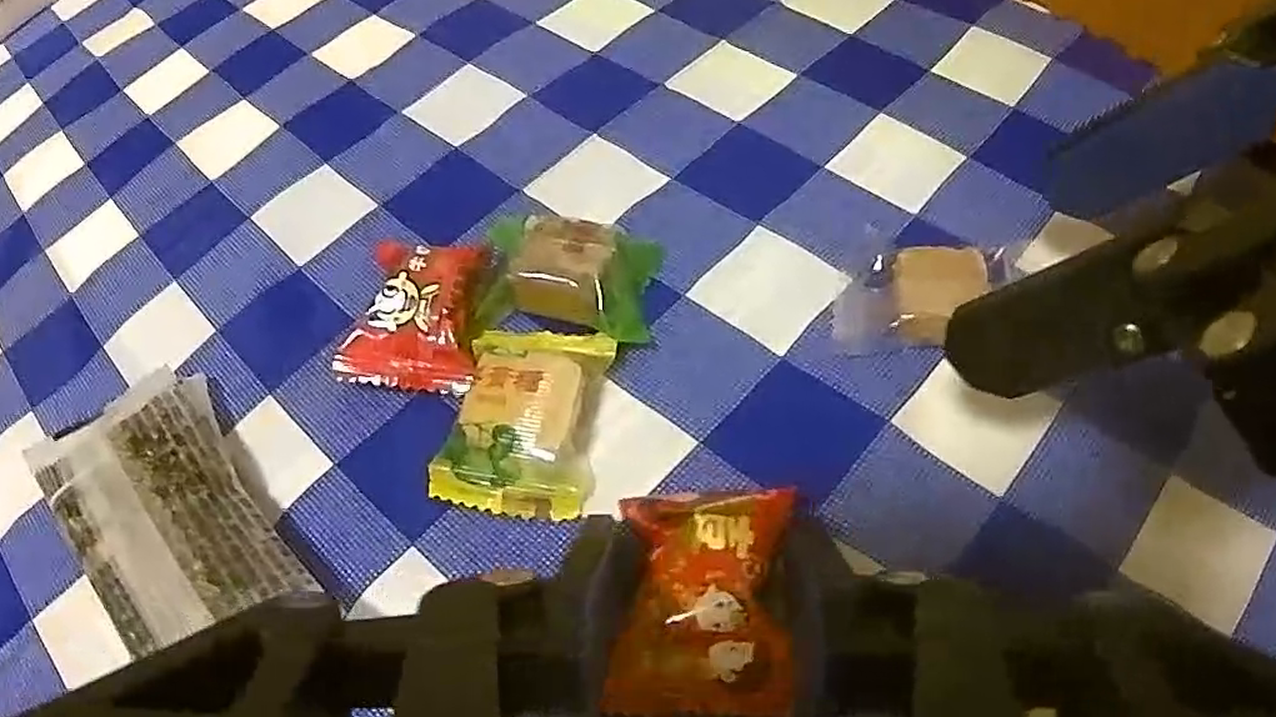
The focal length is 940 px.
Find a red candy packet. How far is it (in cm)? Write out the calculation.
Pixel: (403, 340)
Endpoints: (400, 389), (417, 245)
Span in pixels = sqrt((417 - 400)**2 + (389 - 245)**2) = 145 px
Physical span ~ 3.2 cm
Depth = focal length * physical span / span in pixels = 940 * 3.2 / 145 = 20.7 cm
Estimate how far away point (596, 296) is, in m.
0.20
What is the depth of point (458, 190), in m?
0.24
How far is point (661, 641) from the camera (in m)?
0.14
